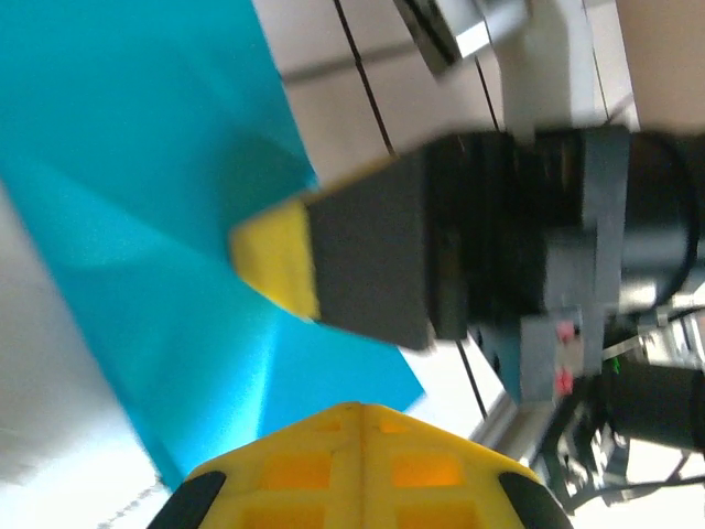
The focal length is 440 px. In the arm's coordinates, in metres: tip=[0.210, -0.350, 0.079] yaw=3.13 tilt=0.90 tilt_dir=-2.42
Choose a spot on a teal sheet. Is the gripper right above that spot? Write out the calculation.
Teal sheet: at (148, 129)
Where the gripper would land: (215, 384)
Error right in the picture ≈ -0.025 m
Error up in the picture ≈ 0.080 m
Picture right, in the arm's axes = (cos(yaw), sin(yaw)) = (cos(3.13), sin(3.13)) = (-1.000, 0.012)
Picture up, in the arm's axes = (-sin(yaw), cos(yaw)) = (-0.012, -1.000)
Move = error right × picture right + error up × picture up = -0.025 × (-1.000, 0.012) + 0.080 × (-0.012, -1.000) = (0.024, -0.080) m
Target = tip + move = (0.210, -0.350) + (0.024, -0.080) = (0.234, -0.430) m
Distance to move = √(0.024² + (-0.080)²) = 0.084 m
Lined up (within 0.02 m)? 0.084 ≥ 0.02, so no
